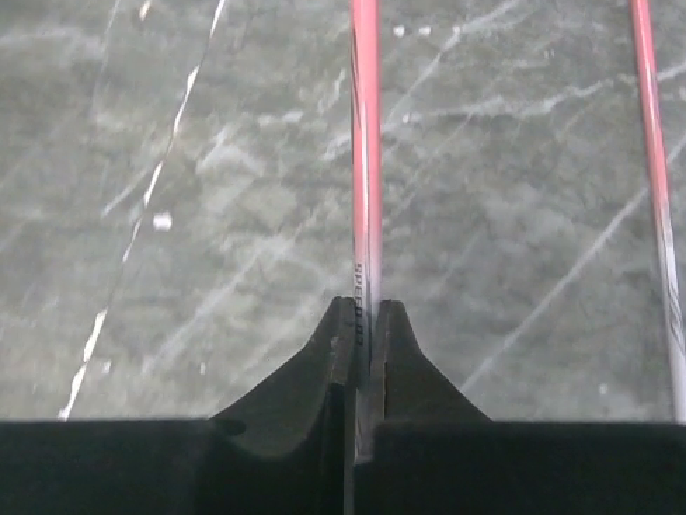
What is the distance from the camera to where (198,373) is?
0.25 m

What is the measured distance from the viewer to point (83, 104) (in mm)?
238

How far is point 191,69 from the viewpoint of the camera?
0.24m

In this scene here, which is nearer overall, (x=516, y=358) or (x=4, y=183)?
(x=4, y=183)

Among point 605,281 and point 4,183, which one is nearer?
point 4,183

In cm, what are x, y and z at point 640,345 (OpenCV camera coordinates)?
(13.4, 4.0, 26.5)

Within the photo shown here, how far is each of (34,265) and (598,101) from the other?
24.0cm

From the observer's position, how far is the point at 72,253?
0.799 feet

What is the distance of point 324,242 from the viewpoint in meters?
0.25

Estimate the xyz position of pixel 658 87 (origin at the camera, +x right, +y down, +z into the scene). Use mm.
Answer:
(140, -75, 255)

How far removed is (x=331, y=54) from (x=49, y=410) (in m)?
0.18

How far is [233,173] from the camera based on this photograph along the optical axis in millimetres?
245

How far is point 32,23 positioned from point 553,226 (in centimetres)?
22.2

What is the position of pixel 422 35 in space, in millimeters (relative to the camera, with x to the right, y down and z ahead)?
(33, -91, 245)

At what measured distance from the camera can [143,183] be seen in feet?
0.80

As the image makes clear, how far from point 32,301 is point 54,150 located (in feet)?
0.19

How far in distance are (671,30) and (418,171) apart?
0.13m

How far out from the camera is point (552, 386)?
0.26 metres

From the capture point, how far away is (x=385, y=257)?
253mm

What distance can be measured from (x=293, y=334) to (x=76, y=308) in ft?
0.28
